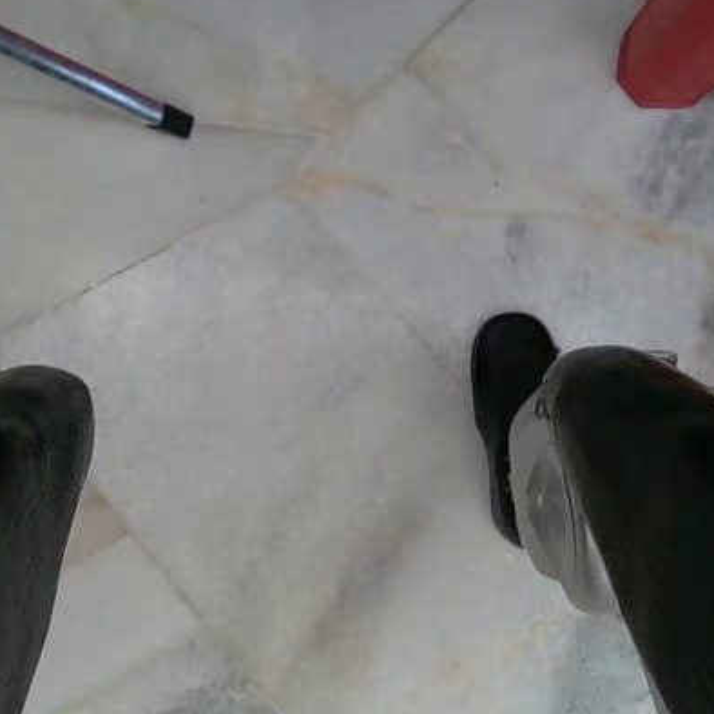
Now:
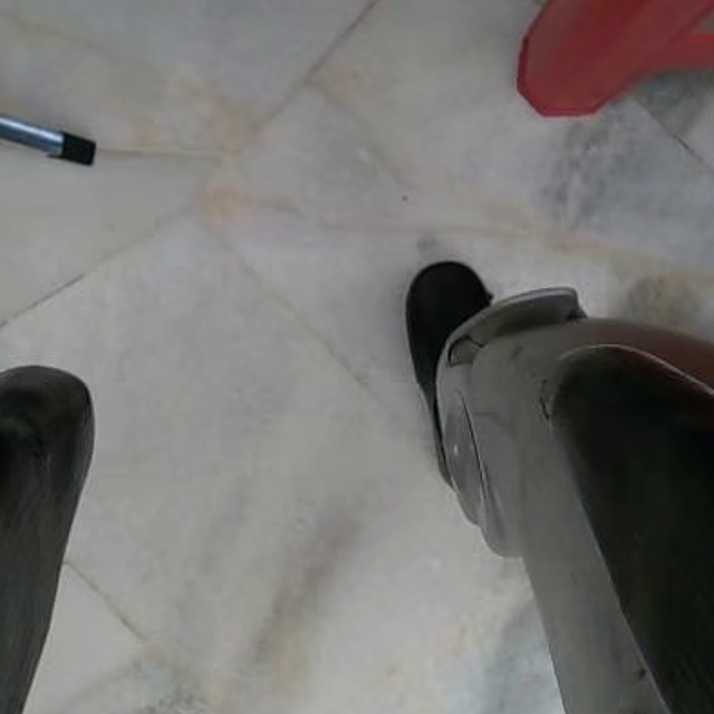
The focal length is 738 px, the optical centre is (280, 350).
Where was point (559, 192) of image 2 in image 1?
[653, 184]
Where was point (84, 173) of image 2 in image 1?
[180, 145]
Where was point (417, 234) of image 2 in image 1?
[507, 219]
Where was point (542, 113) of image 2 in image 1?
[640, 104]
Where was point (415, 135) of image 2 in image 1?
[510, 122]
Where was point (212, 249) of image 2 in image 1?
[300, 224]
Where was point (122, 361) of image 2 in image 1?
[202, 331]
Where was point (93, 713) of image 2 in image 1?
[143, 691]
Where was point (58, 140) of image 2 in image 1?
[158, 110]
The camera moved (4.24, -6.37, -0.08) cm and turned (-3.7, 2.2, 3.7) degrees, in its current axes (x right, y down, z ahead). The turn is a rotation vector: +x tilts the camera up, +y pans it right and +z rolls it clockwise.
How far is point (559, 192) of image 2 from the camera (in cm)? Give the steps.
Same point in image 1: (653, 184)
Lens distortion: small
Without the rotation = (653, 184) rotated by (3.7, -2.2, -3.7) degrees = (611, 114)
Parallax in y = 114 - 192 = -78 px
Pixels from centre = 114 - 350 = -236 px
Depth = (focal length * move down - pixels from centre * move ahead) / parallax = (738 * (-6.37) - (-236) * (-0.08)) / (-78) = (-4701.06 - 18.88) / (-78) = -4719.94 / (-78) = 60.5 cm
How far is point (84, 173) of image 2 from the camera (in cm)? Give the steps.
Same point in image 1: (180, 145)
Lens distortion: small
Without the rotation = (180, 145) rotated by (3.7, -2.2, -3.7) degrees = (134, 99)
Parallax in y = 99 - 173 = -74 px
Pixels from centre = 99 - 350 = -251 px
Depth = (focal length * move down - pixels from centre * move ahead) / parallax = (738 * (-6.37) - (-251) * (-0.08)) / (-74) = (-4701.06 - 20.08) / (-74) = -4721.14 / (-74) = 63.8 cm
